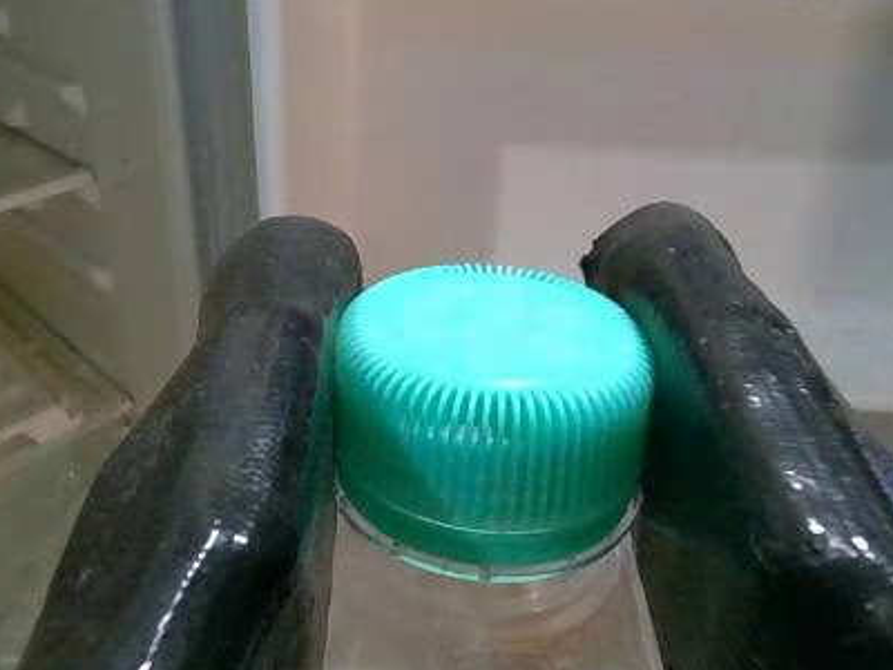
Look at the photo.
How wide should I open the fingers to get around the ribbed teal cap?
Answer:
1.0 in.
